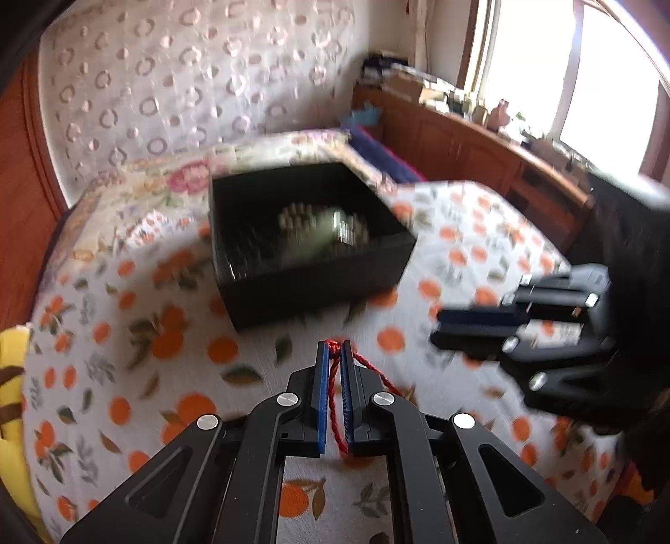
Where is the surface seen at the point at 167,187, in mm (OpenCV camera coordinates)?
(-637, -372, 779)

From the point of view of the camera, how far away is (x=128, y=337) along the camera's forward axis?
14.8cm

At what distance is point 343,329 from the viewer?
0.581 ft

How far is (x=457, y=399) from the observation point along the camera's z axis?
0.148 meters

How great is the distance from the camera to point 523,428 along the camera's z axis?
131 millimetres

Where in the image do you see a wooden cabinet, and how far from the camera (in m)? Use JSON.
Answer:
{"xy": [461, 137], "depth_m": 1.142}

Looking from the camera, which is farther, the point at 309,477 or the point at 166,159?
the point at 166,159

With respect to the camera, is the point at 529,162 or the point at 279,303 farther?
the point at 529,162

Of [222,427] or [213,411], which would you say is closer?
[222,427]

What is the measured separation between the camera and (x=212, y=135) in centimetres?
152.2

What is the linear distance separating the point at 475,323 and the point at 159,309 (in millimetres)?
225

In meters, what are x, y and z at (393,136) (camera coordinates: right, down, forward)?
(0.423, -1.061, 1.583)

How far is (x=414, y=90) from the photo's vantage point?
1.261 meters

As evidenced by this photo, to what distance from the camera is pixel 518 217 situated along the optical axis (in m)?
0.328

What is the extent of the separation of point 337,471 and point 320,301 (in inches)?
4.30

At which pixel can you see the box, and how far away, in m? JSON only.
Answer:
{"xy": [310, 276], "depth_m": 0.147}

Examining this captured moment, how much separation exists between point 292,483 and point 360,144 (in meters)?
1.311

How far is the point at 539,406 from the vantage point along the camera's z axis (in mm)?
80

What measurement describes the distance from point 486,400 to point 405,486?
0.142 meters

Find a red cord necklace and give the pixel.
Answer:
(334, 350)
